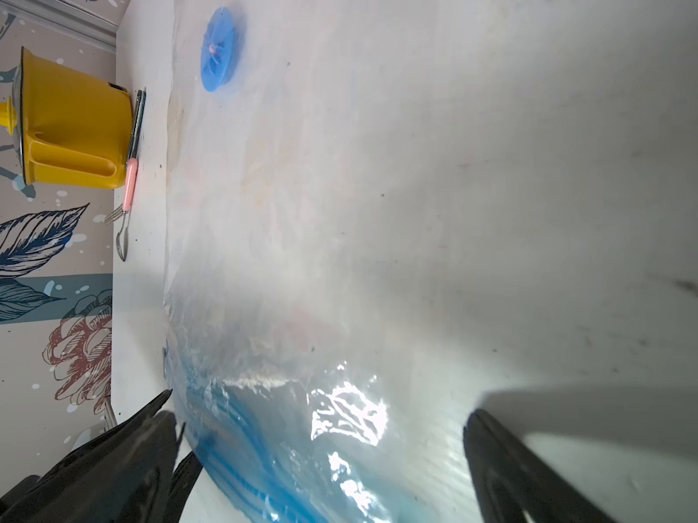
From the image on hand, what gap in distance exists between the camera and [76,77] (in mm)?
376

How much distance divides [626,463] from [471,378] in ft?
0.123

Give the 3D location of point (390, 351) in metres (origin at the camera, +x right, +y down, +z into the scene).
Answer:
(0.017, 0.035, 0.124)

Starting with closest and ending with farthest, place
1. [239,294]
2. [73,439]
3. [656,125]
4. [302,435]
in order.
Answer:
[656,125] → [302,435] → [239,294] → [73,439]

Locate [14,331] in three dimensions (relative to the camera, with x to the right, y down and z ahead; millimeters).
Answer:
(-656, 128, 513)

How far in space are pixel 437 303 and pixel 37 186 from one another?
2.508ft

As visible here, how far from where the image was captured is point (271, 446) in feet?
0.579

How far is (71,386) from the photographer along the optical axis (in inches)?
23.39

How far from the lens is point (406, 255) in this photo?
0.386 ft

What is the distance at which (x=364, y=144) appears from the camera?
128 millimetres

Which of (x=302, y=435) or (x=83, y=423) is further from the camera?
(x=83, y=423)

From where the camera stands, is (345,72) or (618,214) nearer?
(618,214)

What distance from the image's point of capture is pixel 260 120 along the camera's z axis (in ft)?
0.596

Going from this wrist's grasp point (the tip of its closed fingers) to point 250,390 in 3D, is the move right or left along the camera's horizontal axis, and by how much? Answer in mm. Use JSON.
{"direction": "left", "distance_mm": 58}

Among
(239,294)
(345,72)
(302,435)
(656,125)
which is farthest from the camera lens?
(239,294)

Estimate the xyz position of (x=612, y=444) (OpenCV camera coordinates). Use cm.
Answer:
(6.6, 4.4, 8.2)

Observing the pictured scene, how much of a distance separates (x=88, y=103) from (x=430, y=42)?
19.41 inches

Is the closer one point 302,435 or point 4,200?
point 302,435

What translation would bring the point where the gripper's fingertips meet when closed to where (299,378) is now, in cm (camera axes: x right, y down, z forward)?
(-1.9, 1.1, 6.6)

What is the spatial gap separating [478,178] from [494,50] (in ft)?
0.119

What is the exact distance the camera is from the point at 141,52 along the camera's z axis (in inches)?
15.31

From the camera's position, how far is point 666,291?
0.075 meters

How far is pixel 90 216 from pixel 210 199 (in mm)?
558

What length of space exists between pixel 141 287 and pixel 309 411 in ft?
1.232

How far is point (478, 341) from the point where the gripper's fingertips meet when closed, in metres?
0.057

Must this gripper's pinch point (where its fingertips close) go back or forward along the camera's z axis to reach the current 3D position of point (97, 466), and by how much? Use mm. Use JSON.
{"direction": "back", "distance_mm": 30}

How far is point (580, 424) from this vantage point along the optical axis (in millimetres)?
86
